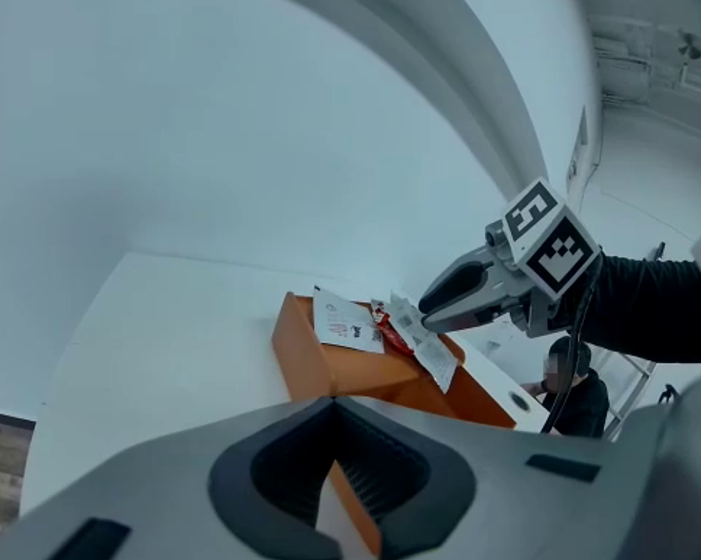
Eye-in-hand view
1. Under 510 millimeters from the camera, the point at (x=452, y=238)?
no
2. Okay, how far behind the point at (x=493, y=314) does the point at (x=481, y=330) sit? Give it in millimeters.
1321 millimeters
3. is the point at (x=367, y=349) behind the point at (x=503, y=376) depth-wise
no
4. I want to know how far the point at (x=400, y=353) is from the camera. Give it in millimeters.
252 millimeters
5. Please tell me the depth of the point at (x=174, y=321) as seen from the camera. Give it in millimeters.
230 millimeters
